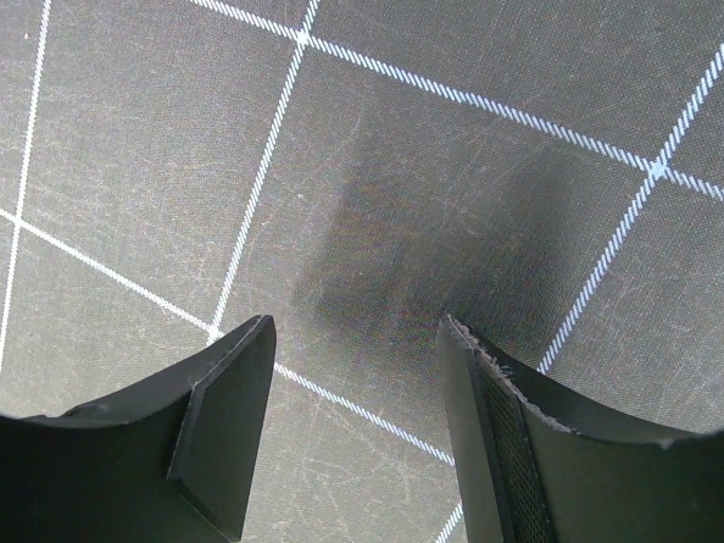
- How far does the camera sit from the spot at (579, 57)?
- 0.125 m.
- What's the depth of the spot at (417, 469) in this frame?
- 0.166 m.
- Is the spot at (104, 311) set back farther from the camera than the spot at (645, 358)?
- Yes.
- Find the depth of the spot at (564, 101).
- 0.129 m.
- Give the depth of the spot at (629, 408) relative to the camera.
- 0.139 m.
